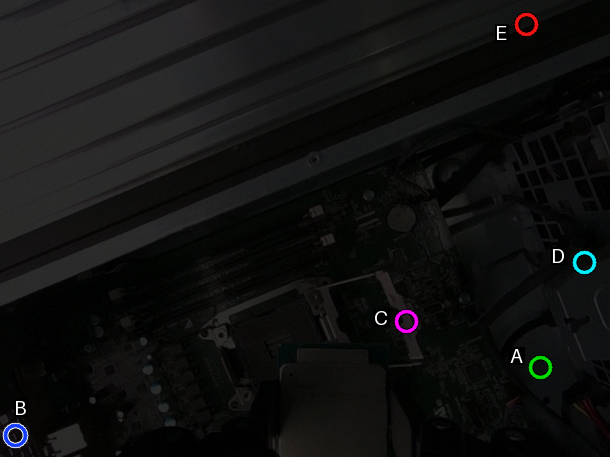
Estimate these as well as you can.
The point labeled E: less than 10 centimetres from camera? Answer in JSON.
{"estimate": false}

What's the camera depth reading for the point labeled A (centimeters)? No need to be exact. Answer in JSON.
{"estimate_cm": 28}

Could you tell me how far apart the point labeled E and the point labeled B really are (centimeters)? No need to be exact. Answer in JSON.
{"estimate_cm": 45}

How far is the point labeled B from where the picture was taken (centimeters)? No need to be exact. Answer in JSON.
{"estimate_cm": 23}

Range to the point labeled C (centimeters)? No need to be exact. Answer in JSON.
{"estimate_cm": 22}

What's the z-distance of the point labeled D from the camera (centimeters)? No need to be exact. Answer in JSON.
{"estimate_cm": 19}

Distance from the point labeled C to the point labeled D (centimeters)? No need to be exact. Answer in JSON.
{"estimate_cm": 10}

